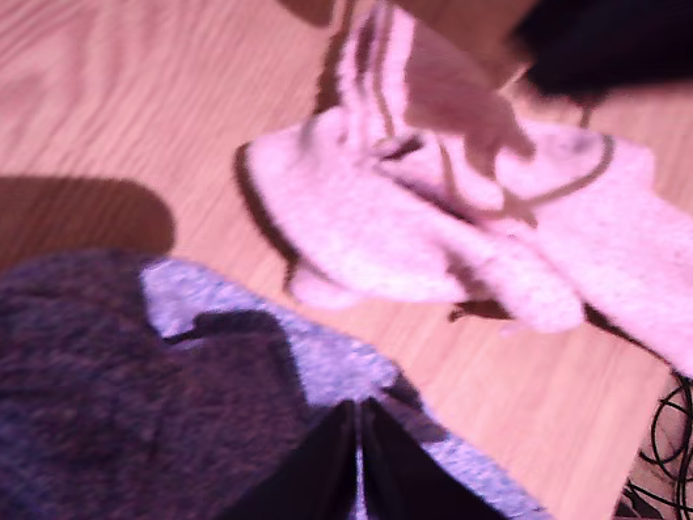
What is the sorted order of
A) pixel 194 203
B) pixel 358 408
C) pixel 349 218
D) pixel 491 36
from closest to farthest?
1. pixel 358 408
2. pixel 349 218
3. pixel 194 203
4. pixel 491 36

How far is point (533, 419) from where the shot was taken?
243 millimetres

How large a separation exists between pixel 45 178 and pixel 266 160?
8.2 centimetres

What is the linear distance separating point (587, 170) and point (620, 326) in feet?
0.23

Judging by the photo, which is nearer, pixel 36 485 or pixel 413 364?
pixel 36 485

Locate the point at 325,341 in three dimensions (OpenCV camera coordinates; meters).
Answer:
(-0.008, 0.030, 0.214)

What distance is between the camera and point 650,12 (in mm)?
125

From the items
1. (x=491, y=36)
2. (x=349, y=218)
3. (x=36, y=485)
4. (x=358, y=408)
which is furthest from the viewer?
(x=491, y=36)

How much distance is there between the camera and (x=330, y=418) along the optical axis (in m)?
0.12

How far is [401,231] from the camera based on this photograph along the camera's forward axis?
0.619 feet

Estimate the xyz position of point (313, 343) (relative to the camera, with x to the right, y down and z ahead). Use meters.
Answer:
(-0.012, 0.030, 0.212)

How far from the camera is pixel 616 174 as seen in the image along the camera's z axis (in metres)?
0.26

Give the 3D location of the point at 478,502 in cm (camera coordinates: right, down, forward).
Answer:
(1.9, 3.5, 8.6)

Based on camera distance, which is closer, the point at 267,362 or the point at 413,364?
the point at 267,362

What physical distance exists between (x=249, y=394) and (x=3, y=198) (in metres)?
0.11

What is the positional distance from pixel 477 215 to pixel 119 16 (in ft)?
0.53

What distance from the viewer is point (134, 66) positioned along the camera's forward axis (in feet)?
0.77

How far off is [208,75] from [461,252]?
0.422 feet

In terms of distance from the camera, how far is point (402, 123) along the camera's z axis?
0.22 metres

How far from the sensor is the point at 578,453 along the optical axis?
245mm

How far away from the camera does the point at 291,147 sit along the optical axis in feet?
0.67

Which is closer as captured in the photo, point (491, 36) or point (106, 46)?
point (106, 46)

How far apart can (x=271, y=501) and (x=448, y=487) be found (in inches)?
1.06
